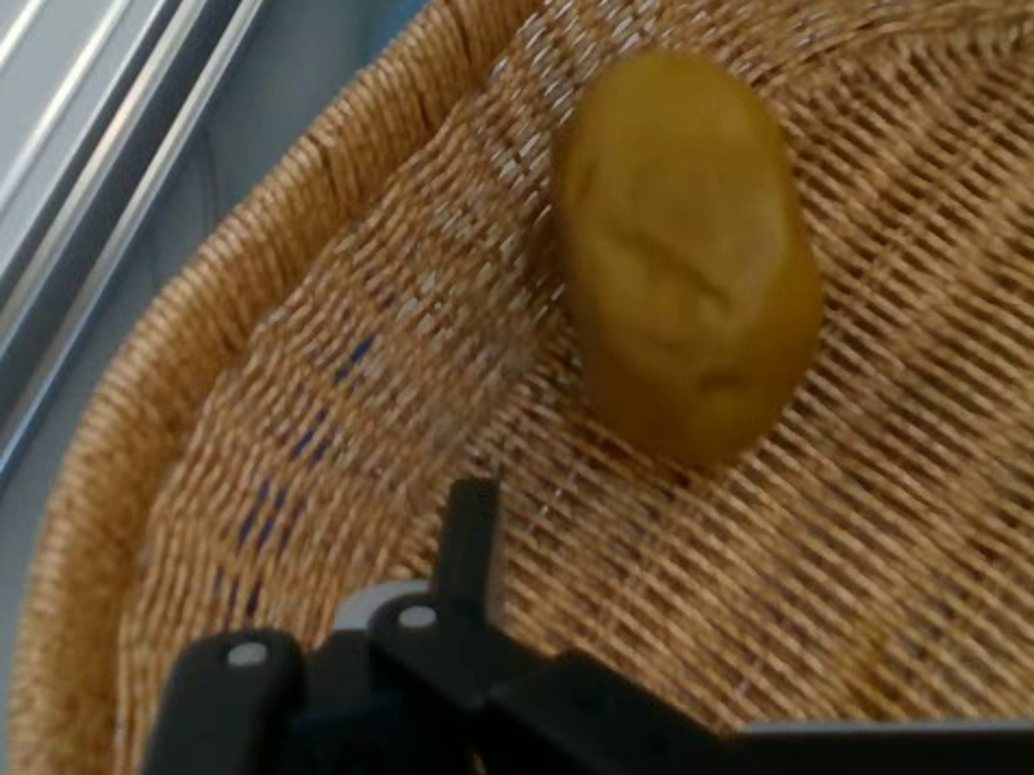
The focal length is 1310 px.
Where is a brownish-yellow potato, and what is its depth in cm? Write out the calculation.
Pixel: (696, 298)
Edges: (639, 54), (731, 454)
Apparent size = √((731 − 639)² + (454 − 54)²) = 410 px
Real size ≈ 8.8 cm
Distance from the camera = focal length × real size ÷ apparent size = 1310 × 8.8 ÷ 410 = 28.1 cm
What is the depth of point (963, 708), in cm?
26.5
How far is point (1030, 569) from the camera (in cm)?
27.6
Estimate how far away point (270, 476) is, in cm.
28.5
